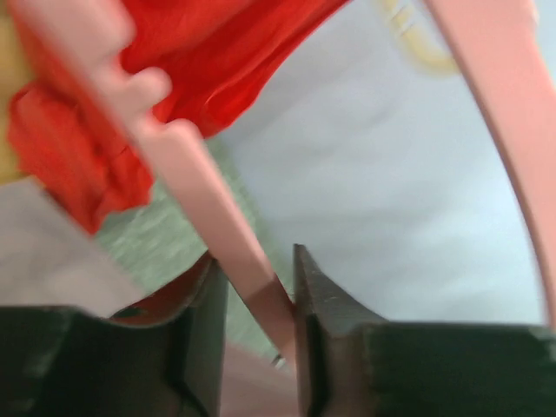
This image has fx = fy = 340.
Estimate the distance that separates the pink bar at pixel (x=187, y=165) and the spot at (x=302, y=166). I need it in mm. The distance of the pink bar at pixel (x=187, y=165) from the spot at (x=302, y=166) is about 518 millimeters.
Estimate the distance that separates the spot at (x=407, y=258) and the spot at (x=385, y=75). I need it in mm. The distance of the spot at (x=407, y=258) from the spot at (x=385, y=75) is about 306 millimeters.
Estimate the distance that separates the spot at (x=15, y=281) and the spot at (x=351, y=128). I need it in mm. The distance of the spot at (x=15, y=281) from the spot at (x=351, y=128) is about 481 millimeters.
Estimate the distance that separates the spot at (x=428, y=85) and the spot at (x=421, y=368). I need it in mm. The distance of the spot at (x=428, y=85) from the spot at (x=421, y=368) is about 534 millimeters.
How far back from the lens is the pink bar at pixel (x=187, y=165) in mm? From the viewpoint of this photo, the pink bar at pixel (x=187, y=165) is 108 millimeters away.
